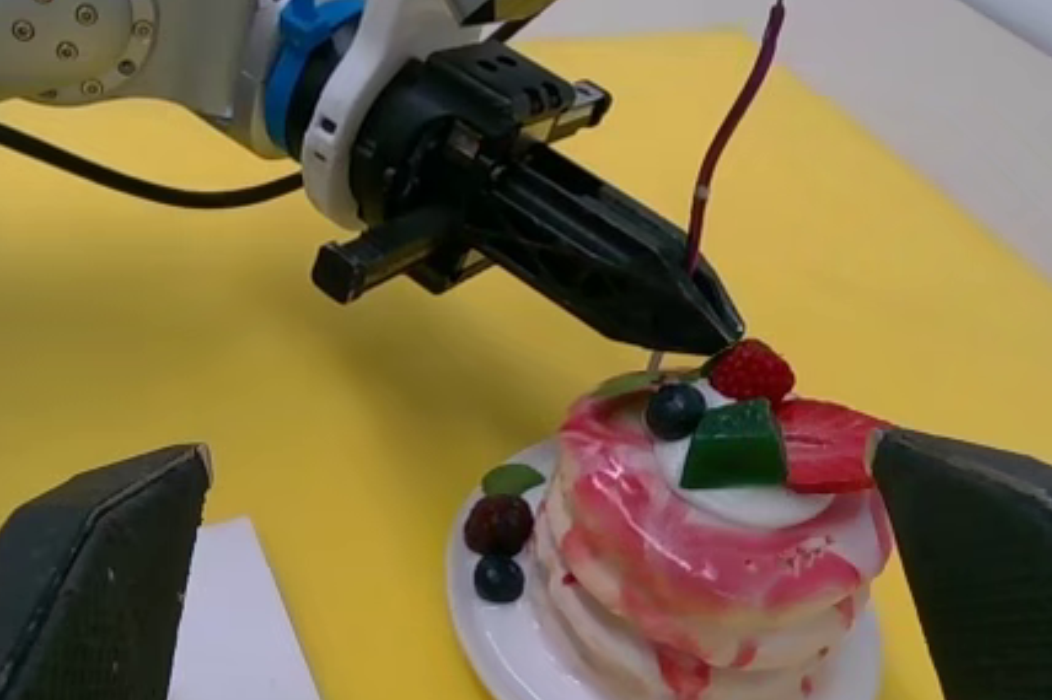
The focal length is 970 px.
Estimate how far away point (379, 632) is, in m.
0.265
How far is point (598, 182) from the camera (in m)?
0.250
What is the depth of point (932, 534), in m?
0.090
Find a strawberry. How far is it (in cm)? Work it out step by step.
Position in the image: (753, 374)
Edges: (727, 352), (778, 403)
Size in the image = sqrt((778 - 727)**2 + (403 - 352)**2) = 72 px
Real size ~ 1.6 cm
Depth = focal length * real size / size in the image = 970 * 1.6 / 72 = 21.6 cm
